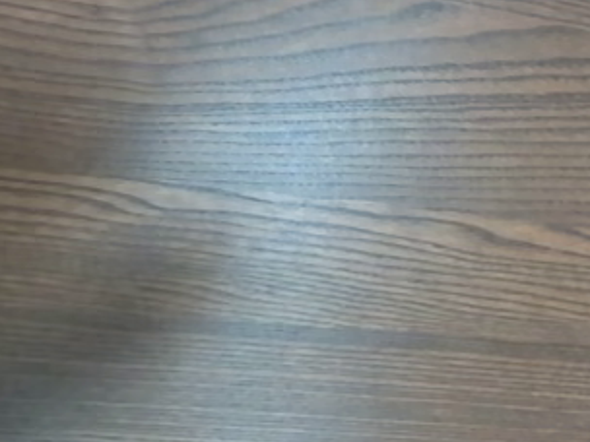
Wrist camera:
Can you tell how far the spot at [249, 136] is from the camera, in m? 0.345
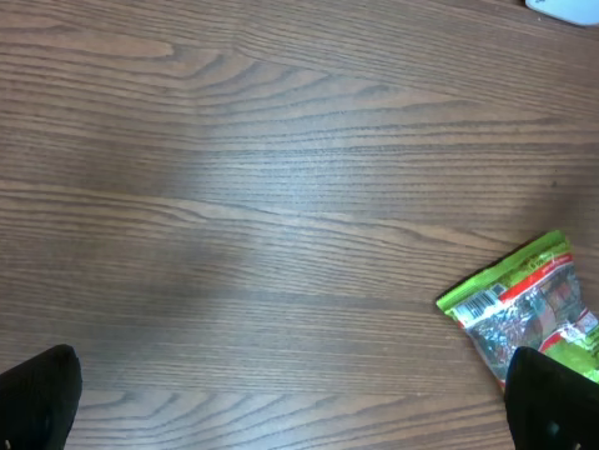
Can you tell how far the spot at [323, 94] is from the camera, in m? 0.352
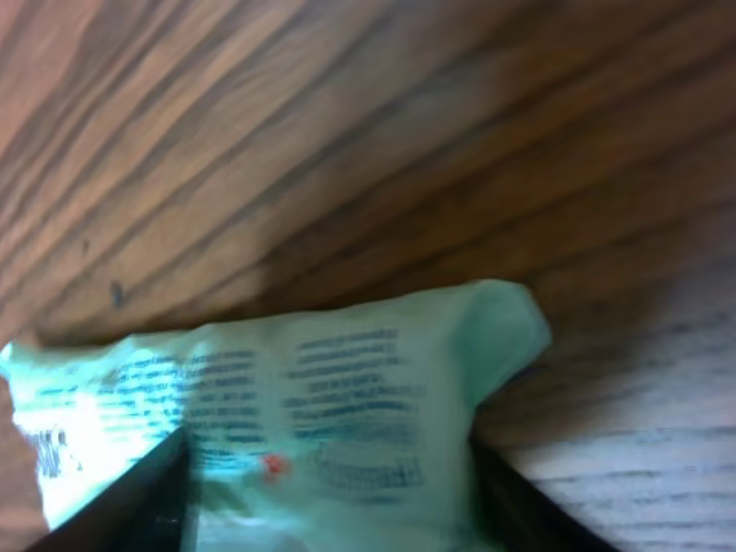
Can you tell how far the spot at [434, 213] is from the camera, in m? 0.085
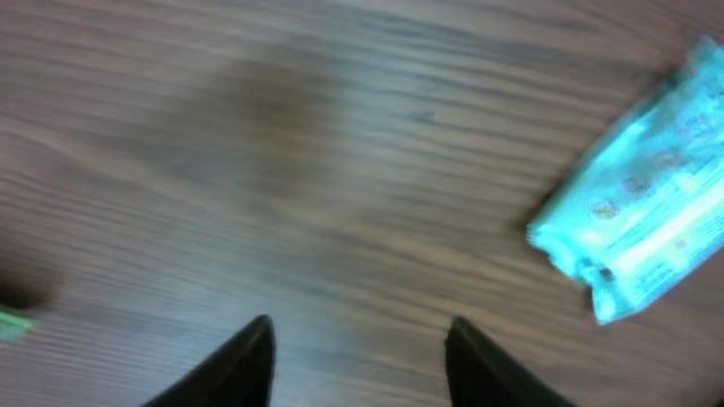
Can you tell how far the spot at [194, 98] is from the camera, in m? 0.156
